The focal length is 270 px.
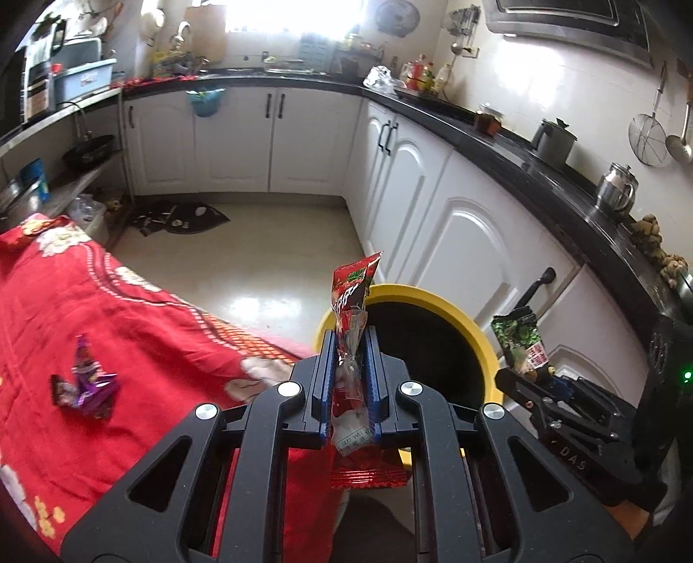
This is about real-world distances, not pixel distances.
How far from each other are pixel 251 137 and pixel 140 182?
0.721 meters

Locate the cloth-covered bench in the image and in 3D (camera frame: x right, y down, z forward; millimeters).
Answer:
[130,328], at (-223, 55, 206)

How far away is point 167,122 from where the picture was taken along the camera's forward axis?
3.115 feet

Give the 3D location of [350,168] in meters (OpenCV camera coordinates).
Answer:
(0.023, -0.567, 1.328)

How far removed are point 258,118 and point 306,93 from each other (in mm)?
260

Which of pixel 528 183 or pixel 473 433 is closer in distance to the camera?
pixel 473 433

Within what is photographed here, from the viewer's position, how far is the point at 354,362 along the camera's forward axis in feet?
0.341

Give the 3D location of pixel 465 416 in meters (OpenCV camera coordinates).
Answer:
(0.037, 0.044, 0.069)

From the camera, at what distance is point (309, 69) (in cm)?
128.6

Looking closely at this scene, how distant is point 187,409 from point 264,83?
4.267 ft

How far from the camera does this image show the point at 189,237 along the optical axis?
45.50 inches

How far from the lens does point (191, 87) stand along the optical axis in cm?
86.3

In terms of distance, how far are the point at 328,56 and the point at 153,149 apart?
1.190m

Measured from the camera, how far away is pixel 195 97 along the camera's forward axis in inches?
32.72

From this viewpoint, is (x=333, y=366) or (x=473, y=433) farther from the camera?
(x=333, y=366)

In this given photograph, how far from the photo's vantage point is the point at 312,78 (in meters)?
1.059

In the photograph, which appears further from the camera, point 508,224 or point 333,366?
point 508,224

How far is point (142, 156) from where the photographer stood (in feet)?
3.362
